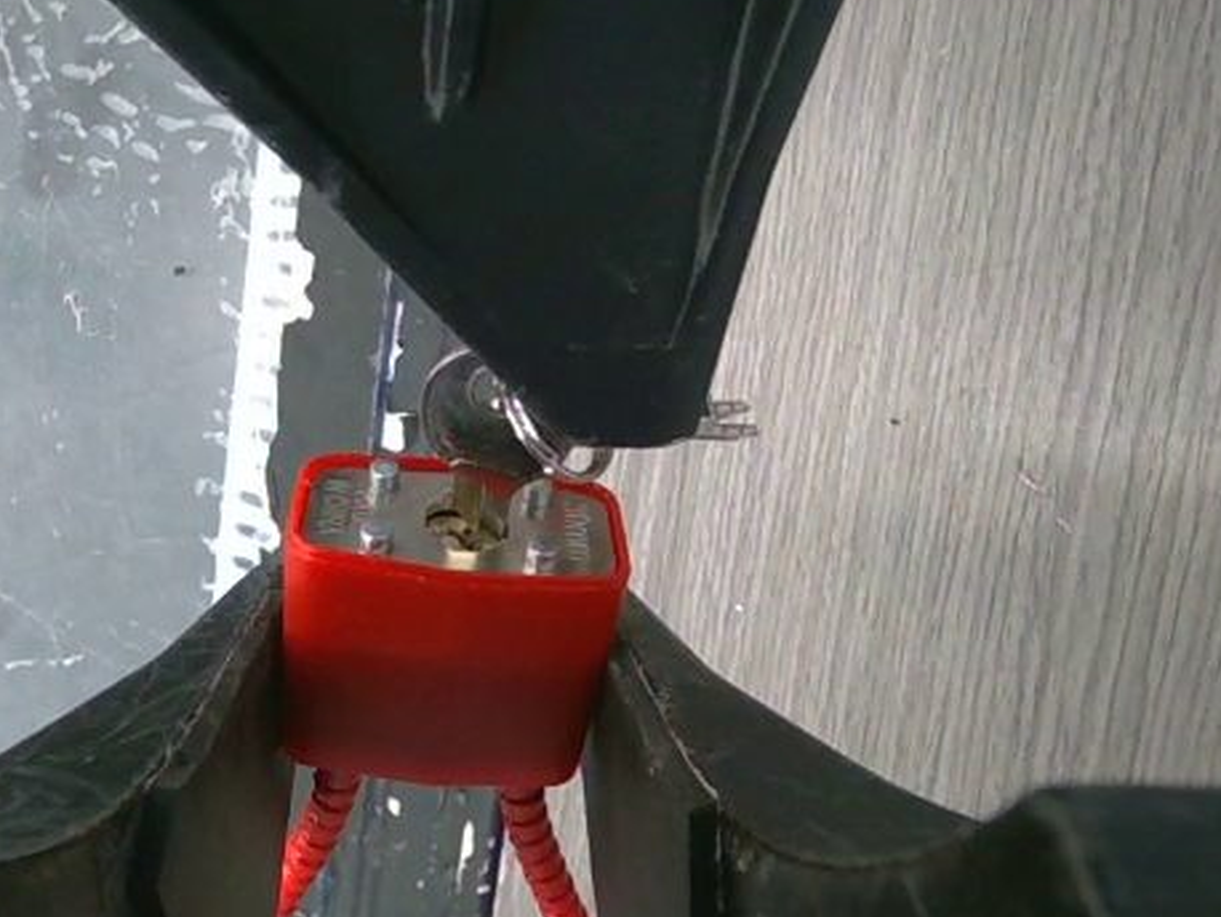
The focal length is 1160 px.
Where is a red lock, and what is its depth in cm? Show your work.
Pixel: (454, 569)
Opposite edges: (285, 601), (610, 647)
Size in pixels = sqrt((610 - 285)^2 + (647 - 601)^2) = 328 px
Actual size: about 3.2 cm
Distance from the camera = focal length * actual size / size in pixels = 1160 * 3.2 / 328 = 11.3 cm
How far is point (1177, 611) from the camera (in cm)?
22.5
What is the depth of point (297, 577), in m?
0.112
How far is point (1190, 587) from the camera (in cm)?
22.3
